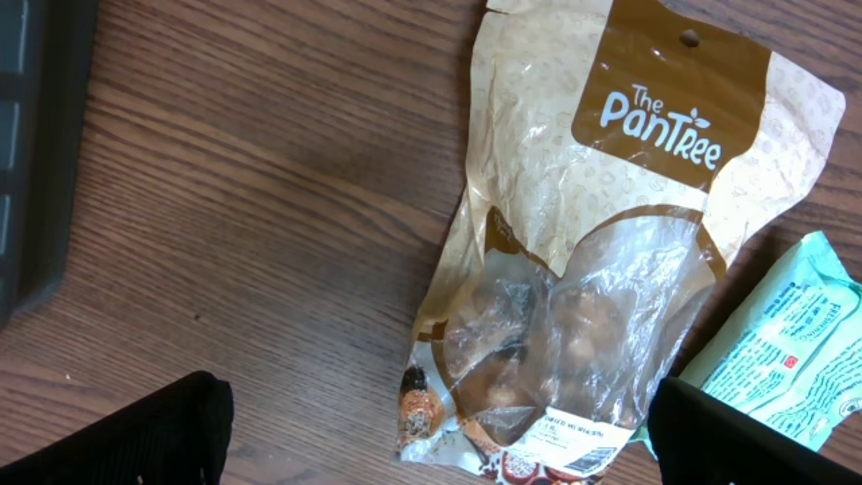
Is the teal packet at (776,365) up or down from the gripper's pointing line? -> down
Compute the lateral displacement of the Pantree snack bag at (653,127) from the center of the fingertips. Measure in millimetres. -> right 81 mm
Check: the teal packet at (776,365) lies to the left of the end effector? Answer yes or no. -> no
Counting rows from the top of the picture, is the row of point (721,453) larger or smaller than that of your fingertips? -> larger
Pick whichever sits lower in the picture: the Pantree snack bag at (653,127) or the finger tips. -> the finger tips
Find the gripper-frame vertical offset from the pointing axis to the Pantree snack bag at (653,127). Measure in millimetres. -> up 41 mm
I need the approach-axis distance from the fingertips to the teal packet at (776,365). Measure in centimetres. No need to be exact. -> 7 cm
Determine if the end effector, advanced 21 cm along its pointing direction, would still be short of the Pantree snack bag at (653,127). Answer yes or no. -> no
